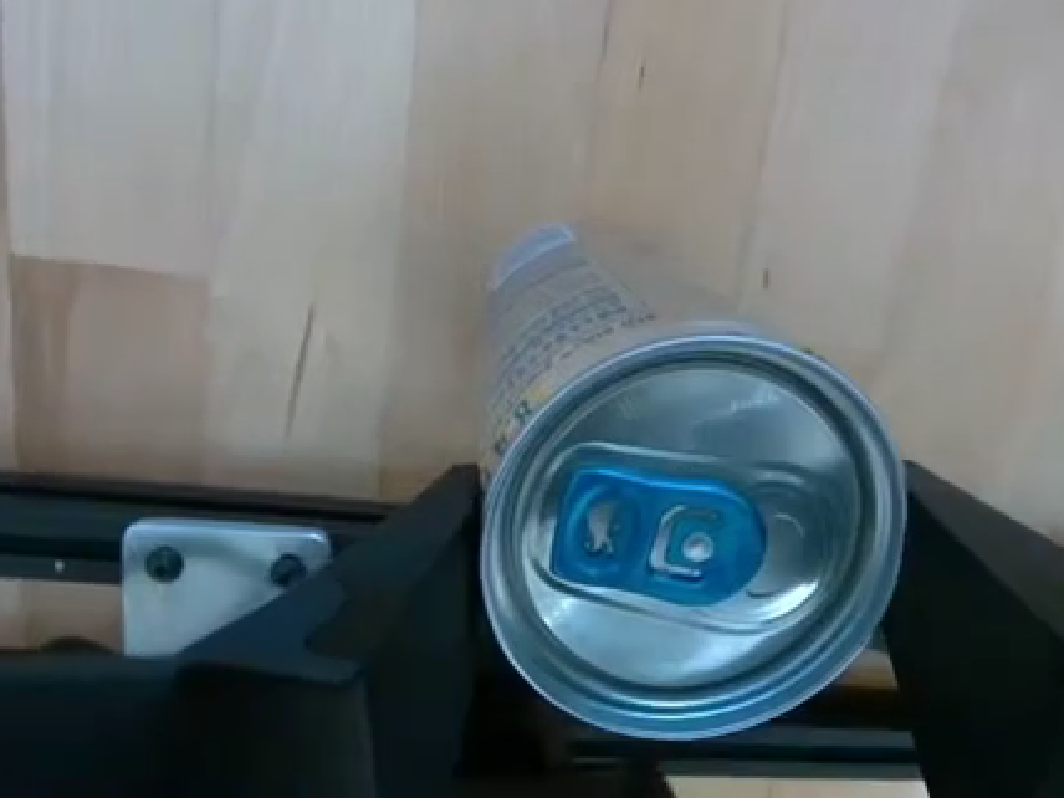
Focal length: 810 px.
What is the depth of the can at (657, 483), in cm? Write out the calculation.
Real span ≈ 4.5 cm
Edges: (487, 475), (904, 495)
Apparent span = sqrt((904 - 487)^2 + (495 - 475)^2) = 417 px
Depth = focal length * real span / apparent span = 810 * 4.5 / 417 = 8.7 cm
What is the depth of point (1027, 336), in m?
0.242
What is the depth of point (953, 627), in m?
0.069
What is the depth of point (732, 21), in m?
0.206
